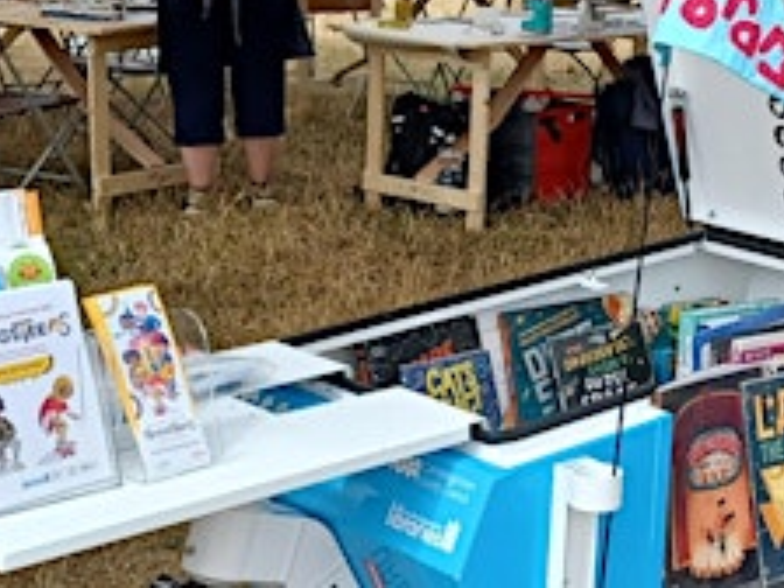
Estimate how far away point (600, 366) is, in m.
2.750
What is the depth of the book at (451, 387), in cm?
264.8
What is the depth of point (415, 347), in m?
2.643
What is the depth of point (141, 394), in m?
1.979
